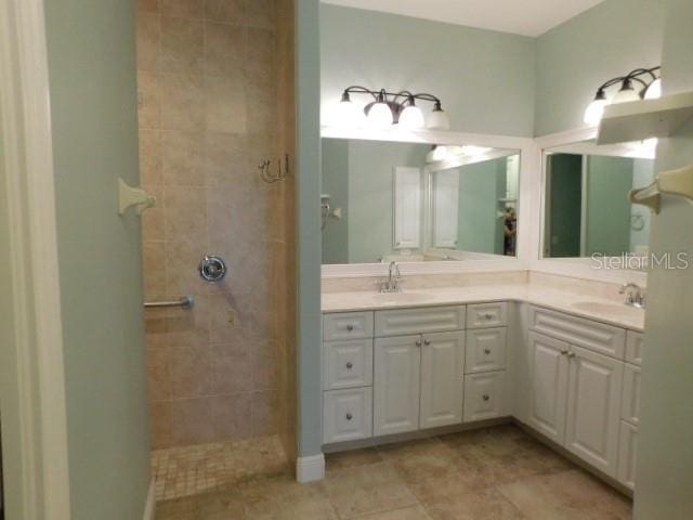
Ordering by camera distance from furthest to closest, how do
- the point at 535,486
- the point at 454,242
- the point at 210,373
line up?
the point at 454,242, the point at 210,373, the point at 535,486

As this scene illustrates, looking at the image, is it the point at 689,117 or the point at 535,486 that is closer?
the point at 689,117

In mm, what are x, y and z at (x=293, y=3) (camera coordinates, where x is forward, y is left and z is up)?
(2014, 247, 1203)

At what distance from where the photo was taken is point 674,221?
3.37 feet

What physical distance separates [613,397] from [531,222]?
149 centimetres

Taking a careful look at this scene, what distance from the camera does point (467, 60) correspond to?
2.96m

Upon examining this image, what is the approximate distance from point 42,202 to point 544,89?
10.6 feet

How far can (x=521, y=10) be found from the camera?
8.92 ft

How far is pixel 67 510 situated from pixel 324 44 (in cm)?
262

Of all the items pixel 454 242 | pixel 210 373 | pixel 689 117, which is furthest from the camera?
pixel 454 242

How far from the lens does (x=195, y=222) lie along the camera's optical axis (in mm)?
2438

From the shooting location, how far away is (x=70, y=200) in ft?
2.91

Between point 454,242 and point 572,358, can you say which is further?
point 454,242

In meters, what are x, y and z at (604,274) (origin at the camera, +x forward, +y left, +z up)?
(2.67, -1.61, -0.09)

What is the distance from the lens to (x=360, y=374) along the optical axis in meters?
2.38

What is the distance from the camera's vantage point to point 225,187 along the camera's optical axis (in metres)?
2.47

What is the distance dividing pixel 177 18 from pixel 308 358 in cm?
194

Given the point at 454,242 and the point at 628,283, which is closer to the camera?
the point at 628,283

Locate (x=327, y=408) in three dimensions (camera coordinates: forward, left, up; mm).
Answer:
(2340, 103, -813)

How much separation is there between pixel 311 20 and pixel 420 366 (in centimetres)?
190

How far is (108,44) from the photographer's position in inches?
48.4

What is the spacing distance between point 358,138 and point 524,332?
5.24 ft

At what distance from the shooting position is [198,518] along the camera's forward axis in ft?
6.37
